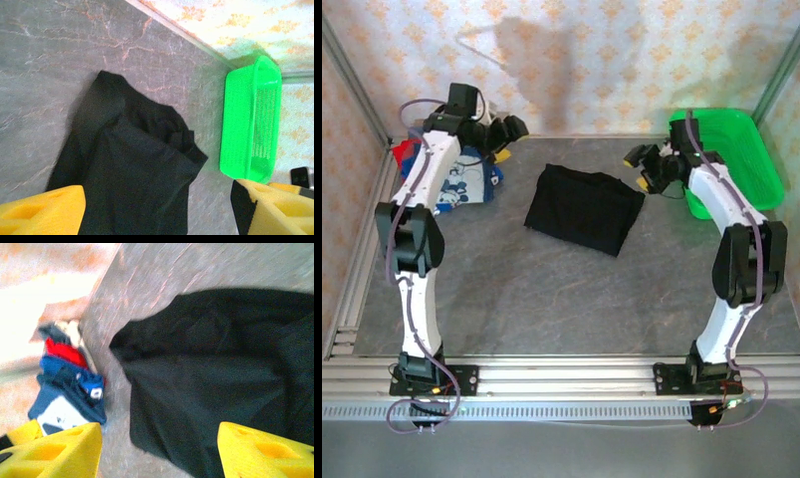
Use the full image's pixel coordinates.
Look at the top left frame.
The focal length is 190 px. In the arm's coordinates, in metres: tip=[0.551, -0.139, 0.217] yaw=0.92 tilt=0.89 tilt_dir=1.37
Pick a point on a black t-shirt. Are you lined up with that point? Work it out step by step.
Black t-shirt: pixel (132, 176)
Where the gripper would land if lowered vertically: (35, 137)
Offset right in the picture ≈ 0.121 m
Offset up in the picture ≈ -0.079 m
Picture right, in the arm's axes = (cos(yaw), sin(yaw)) = (cos(0.92), sin(0.92)) = (0.606, 0.796)
Picture up, in the arm's axes = (-sin(yaw), cos(yaw)) = (-0.796, 0.606)
Move = offset right × picture right + offset up × picture up = 0.121 × (0.606, 0.796) + (-0.079) × (-0.796, 0.606) = (0.136, 0.048) m
Target = tip + move = (0.551, -0.139) + (0.136, 0.048) = (0.687, -0.091) m
Distance to move = √(0.136² + 0.048²) = 0.144 m
Lined up (within 0.02 m)? 0.144 ≥ 0.02, so no
